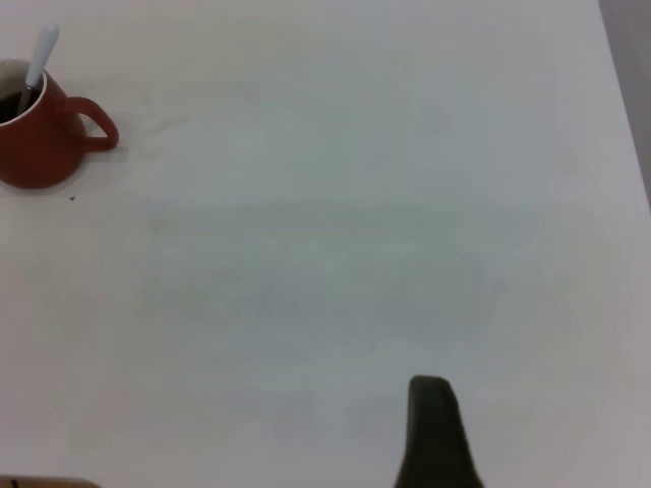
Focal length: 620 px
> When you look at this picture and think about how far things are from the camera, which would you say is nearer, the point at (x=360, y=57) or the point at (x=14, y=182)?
The point at (x=14, y=182).
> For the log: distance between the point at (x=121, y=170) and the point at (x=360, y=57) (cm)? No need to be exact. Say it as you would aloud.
Twenty-seven centimetres.
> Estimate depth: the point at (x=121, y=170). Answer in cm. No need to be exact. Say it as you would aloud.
Fifty-eight centimetres.
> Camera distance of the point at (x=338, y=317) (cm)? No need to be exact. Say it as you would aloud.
Fifty-one centimetres.
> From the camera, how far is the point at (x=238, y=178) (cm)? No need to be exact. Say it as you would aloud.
Fifty-eight centimetres.
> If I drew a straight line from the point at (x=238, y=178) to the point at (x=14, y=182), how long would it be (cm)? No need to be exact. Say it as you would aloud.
Twenty centimetres.
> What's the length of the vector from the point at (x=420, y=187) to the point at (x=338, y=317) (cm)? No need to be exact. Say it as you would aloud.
Fifteen centimetres.
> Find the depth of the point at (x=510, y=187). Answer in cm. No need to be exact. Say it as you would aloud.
Fifty-seven centimetres.
